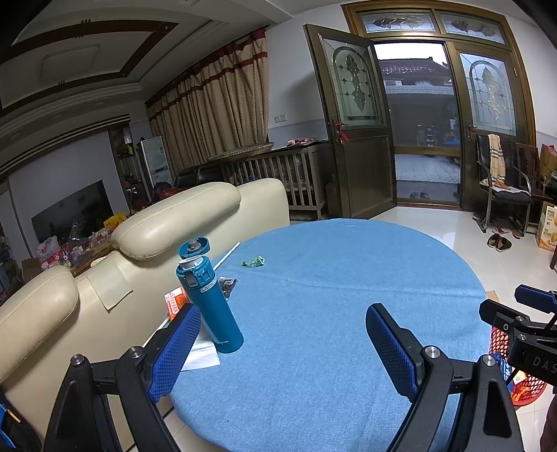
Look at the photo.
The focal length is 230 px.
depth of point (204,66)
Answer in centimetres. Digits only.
277.3
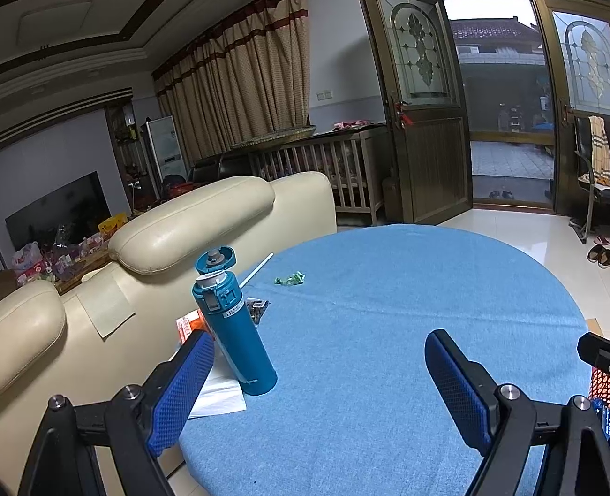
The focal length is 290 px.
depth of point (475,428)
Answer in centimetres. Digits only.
6.3
